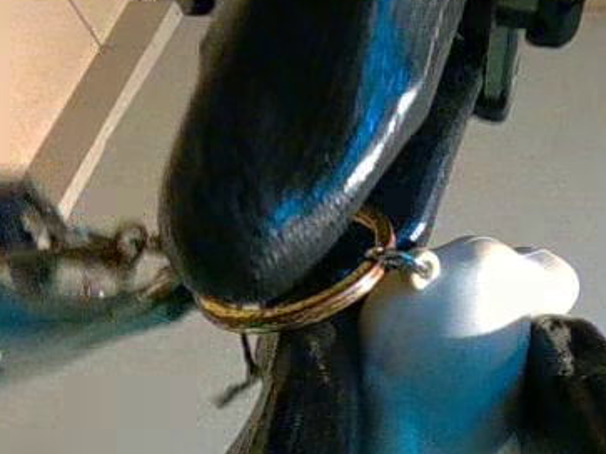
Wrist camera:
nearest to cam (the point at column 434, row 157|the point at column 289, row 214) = the point at column 289, row 214
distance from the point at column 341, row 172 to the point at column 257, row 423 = 1.1 inches
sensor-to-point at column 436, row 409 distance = 3.2 inches
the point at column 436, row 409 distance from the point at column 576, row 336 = 0.8 inches
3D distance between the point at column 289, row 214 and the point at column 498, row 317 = 1.3 inches
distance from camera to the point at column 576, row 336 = 3.2 inches
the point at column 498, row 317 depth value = 3.3 inches
